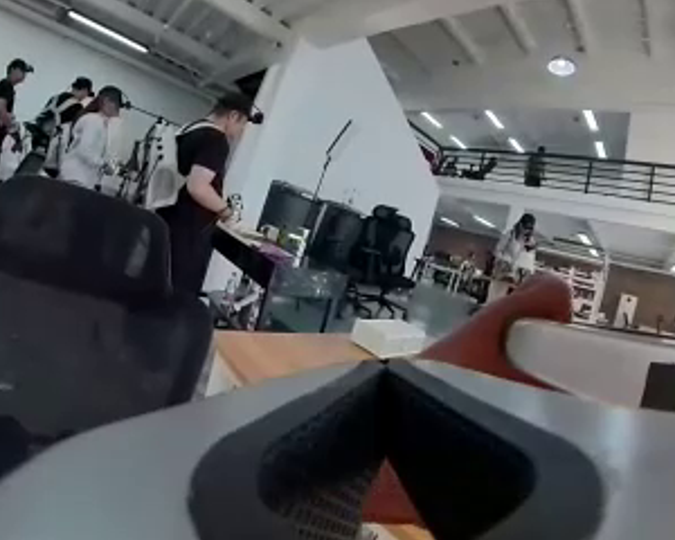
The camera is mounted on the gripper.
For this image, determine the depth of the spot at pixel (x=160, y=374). about 0.61 m
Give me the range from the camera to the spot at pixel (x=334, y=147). about 3.21 m
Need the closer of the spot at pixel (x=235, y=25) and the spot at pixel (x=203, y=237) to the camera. the spot at pixel (x=203, y=237)
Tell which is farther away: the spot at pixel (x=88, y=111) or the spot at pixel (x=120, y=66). the spot at pixel (x=120, y=66)
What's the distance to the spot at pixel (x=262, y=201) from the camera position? about 3.22 m
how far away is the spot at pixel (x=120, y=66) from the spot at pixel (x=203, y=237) about 4.58 m
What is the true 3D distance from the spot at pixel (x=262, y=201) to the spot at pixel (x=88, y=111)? about 1.70 m
